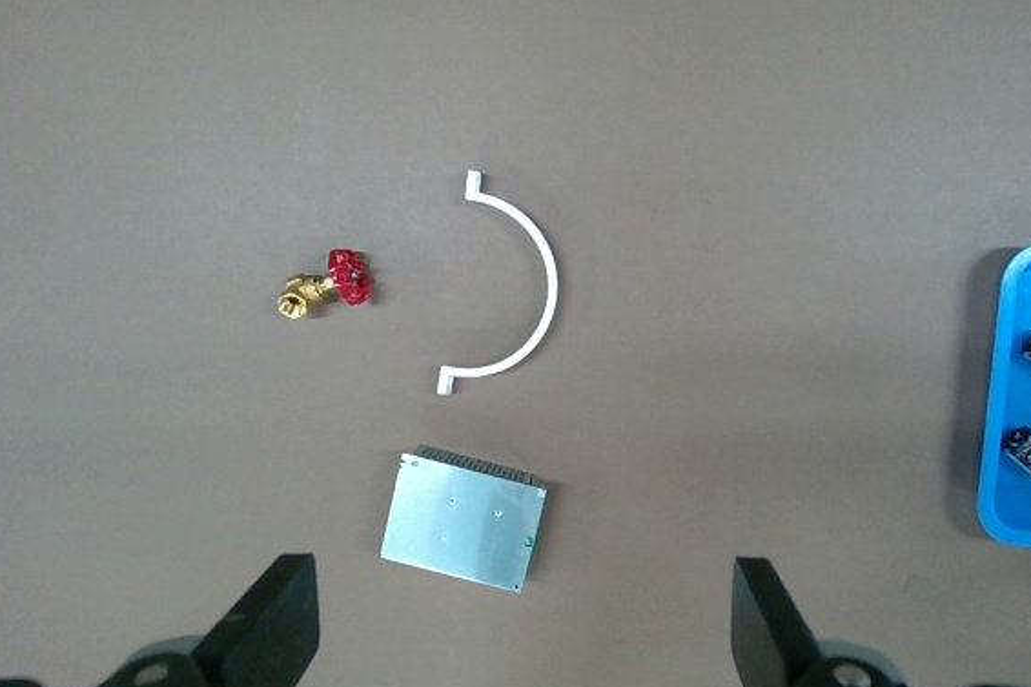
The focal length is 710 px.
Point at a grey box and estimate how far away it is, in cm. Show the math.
Location: (463, 512)
Edges: (392, 499), (535, 535)
Size in the image = √((535 − 392)² + (535 − 499)²) = 147 px
Actual size ≈ 13.0 cm
Depth = focal length × actual size ÷ size in the image = 710 × 13.0 ÷ 147 = 62.8 cm
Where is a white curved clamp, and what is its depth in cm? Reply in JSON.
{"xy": [476, 194], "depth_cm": 61.2}
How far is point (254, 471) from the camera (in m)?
0.660
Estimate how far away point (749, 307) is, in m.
0.630
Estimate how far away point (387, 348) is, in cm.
64.5
